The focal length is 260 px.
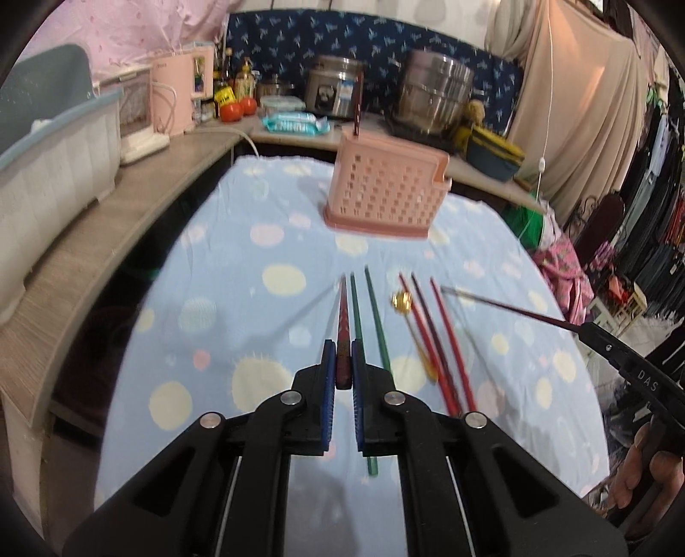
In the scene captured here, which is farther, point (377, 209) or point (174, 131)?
point (174, 131)

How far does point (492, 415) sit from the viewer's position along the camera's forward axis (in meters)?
0.237

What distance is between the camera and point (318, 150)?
698 millimetres

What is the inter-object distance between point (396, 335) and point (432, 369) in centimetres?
5.7

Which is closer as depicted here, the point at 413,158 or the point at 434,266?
the point at 413,158

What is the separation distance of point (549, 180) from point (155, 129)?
176.0 cm

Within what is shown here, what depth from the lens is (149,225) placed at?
0.963 ft

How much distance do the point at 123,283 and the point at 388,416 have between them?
26.82 inches

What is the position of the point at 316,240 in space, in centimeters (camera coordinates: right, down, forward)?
(-3.9, -5.4, 37.6)

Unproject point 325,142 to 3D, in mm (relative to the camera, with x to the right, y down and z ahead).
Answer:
(-50, -379, 668)

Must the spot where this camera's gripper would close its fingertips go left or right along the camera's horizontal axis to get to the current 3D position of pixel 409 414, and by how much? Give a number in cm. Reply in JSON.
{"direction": "right", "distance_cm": 1.8}

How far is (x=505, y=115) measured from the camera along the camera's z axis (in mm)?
916

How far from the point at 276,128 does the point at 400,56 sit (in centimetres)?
75.4

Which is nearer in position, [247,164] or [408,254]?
[408,254]

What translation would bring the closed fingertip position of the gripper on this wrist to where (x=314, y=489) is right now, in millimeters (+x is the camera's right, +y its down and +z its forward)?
(-23, 140, 36)

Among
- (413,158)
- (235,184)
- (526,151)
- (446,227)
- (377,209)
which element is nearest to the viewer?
(413,158)

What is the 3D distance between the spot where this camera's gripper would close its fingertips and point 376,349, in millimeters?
157

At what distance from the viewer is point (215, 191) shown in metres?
0.427

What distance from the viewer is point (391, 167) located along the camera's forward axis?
0.343m

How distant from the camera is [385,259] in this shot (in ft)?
1.242

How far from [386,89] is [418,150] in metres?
0.945

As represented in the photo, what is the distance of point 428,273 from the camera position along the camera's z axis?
380 mm

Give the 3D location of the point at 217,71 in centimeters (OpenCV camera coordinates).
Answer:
(-56.2, -92.0, 80.3)

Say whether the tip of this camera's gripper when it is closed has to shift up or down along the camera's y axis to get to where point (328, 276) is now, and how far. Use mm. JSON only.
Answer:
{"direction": "up", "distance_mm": 37}

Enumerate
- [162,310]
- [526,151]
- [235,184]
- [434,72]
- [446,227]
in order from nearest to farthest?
[162,310] → [235,184] → [446,227] → [434,72] → [526,151]

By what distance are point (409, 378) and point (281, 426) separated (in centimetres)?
22.6

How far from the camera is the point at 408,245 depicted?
41.7 centimetres
